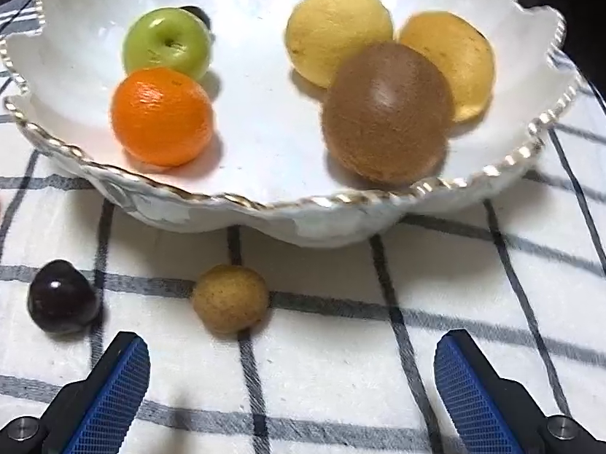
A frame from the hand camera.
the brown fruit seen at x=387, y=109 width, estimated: 5.4 cm
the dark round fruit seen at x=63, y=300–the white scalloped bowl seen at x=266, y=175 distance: 10.4 cm
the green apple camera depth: 20.7 cm
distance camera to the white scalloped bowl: 20.5 cm
